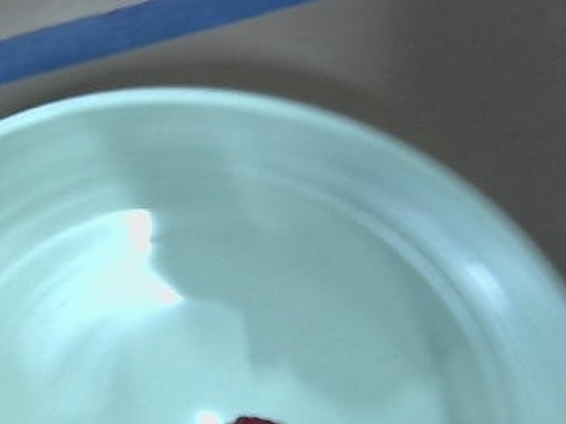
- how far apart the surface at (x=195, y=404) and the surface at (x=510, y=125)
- Just about 11 centimeters.
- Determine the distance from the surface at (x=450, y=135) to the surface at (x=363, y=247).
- Just about 3 centimeters.
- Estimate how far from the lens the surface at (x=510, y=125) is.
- About 19 centimeters.
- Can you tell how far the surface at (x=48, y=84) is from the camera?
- Approximately 19 centimeters.
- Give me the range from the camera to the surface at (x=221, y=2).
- Approximately 18 centimeters.
